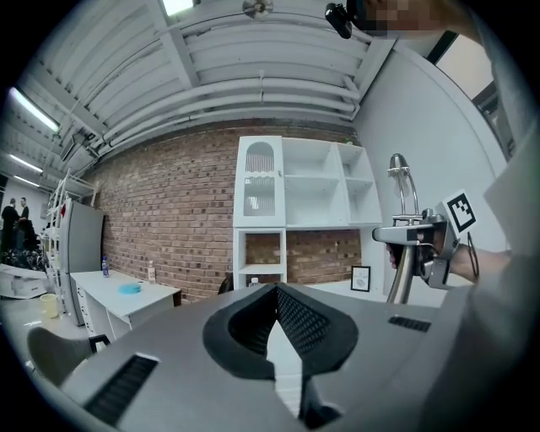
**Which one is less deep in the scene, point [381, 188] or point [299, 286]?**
point [299, 286]

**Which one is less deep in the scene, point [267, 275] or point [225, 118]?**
point [267, 275]

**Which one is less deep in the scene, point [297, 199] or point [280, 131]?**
point [297, 199]

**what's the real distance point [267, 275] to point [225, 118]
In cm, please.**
~172.9 centimetres

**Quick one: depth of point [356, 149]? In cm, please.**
~84.8 centimetres

